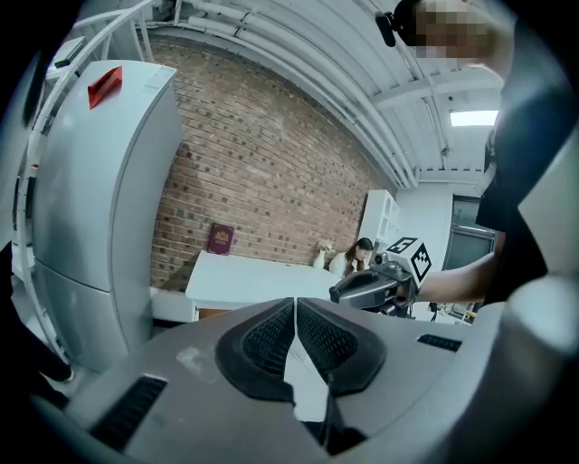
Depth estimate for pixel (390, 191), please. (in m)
2.352 metres.
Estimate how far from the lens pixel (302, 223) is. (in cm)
134.6 centimetres.
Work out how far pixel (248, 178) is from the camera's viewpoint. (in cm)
100.9 centimetres.
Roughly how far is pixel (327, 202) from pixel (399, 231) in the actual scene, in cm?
179.0 centimetres.
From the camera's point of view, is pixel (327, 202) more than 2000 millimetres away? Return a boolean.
False
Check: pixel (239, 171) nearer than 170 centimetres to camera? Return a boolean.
True
